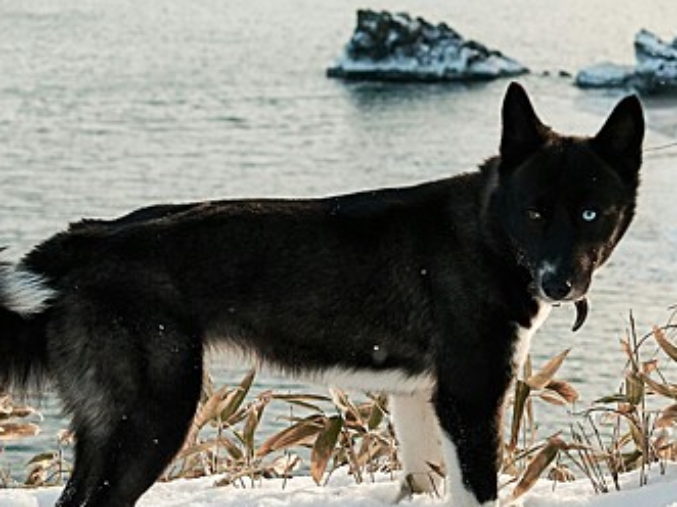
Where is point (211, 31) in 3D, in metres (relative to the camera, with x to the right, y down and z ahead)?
(-5.00, -8.76, 62.58)

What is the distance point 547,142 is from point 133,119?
3883 cm

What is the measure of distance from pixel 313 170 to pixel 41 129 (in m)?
8.72

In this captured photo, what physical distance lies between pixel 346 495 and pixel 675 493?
1215mm

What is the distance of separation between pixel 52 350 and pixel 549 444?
70.4 inches

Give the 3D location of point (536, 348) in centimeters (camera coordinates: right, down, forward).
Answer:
(277, 133, 2194)

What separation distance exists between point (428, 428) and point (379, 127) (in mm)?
38670

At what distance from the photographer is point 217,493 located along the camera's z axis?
5.82 m

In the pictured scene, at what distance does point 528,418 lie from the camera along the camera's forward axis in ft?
24.0

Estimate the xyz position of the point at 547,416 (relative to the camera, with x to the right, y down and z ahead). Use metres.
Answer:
(2.51, 1.96, 18.85)

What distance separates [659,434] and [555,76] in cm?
4684

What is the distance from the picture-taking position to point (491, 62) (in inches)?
2138

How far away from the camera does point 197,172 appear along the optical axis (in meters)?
37.0

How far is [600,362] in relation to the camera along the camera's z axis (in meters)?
21.5

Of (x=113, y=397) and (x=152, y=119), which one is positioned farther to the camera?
(x=152, y=119)

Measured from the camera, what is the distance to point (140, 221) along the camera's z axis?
5605mm

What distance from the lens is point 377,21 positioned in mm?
54181

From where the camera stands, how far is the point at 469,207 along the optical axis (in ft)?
19.3

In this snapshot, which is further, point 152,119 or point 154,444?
point 152,119

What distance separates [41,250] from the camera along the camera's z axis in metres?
5.45

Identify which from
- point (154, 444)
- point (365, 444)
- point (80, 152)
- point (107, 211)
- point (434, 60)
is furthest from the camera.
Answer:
point (434, 60)

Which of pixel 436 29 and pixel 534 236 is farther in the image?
pixel 436 29

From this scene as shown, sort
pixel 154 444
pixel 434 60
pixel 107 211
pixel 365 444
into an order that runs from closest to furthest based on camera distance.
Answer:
pixel 154 444 → pixel 365 444 → pixel 107 211 → pixel 434 60
